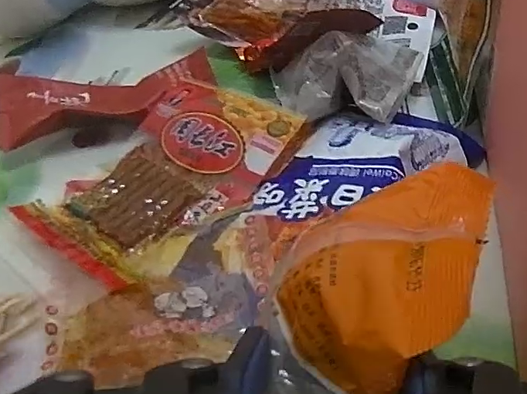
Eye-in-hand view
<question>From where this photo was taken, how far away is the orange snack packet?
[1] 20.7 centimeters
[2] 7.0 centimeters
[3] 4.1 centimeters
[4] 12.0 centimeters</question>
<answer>4</answer>
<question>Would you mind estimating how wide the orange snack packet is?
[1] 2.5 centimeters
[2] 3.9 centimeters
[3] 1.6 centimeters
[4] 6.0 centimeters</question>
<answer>2</answer>
